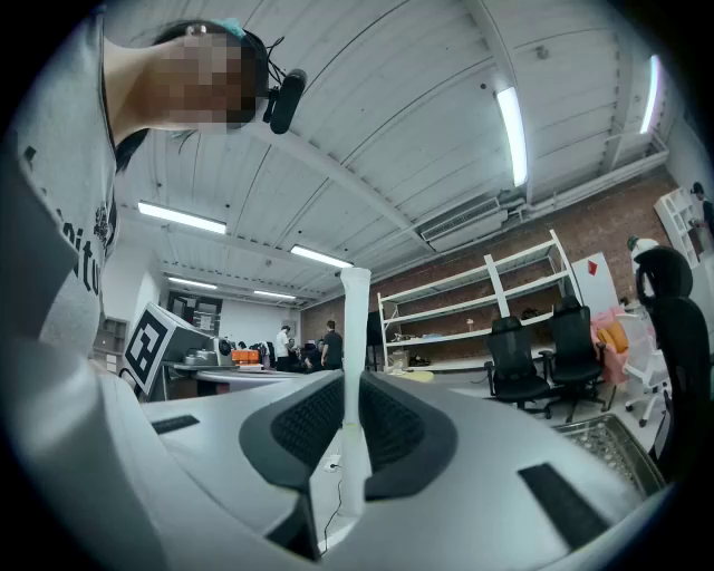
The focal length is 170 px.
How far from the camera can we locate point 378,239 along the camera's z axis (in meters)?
2.792

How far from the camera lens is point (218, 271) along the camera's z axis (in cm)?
311.2

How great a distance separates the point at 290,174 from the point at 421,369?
112.57 inches

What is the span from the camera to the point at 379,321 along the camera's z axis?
3.056 meters

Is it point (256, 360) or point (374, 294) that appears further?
point (374, 294)

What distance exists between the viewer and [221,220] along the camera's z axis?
1.835 m

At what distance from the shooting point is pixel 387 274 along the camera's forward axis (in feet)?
11.720

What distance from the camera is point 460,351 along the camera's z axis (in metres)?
2.211

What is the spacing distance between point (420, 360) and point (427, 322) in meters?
0.715

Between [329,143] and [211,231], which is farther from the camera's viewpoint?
[211,231]

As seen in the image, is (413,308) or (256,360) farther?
(413,308)

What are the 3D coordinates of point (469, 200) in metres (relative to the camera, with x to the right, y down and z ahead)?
(1.566, -1.173, 1.986)

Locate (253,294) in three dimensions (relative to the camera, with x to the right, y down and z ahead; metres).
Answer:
(-2.780, 0.314, 4.079)

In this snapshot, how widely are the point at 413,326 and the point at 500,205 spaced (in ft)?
7.759

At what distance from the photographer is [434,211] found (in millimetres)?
2169

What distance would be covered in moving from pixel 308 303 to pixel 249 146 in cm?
443.3

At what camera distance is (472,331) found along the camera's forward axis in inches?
71.82

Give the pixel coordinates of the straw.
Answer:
[353,334]
